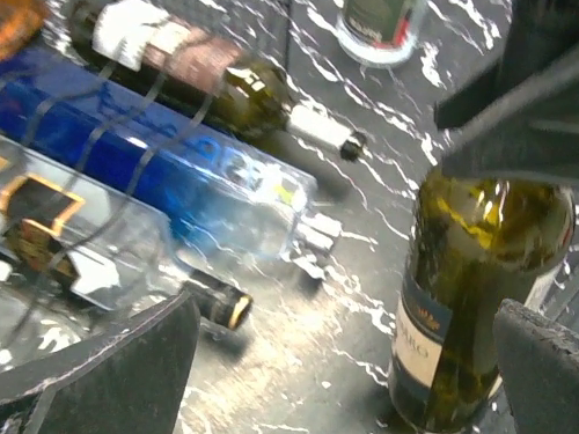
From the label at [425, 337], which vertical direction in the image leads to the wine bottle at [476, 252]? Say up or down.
Up
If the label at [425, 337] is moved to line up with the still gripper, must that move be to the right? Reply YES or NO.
NO
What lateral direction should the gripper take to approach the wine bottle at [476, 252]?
Right
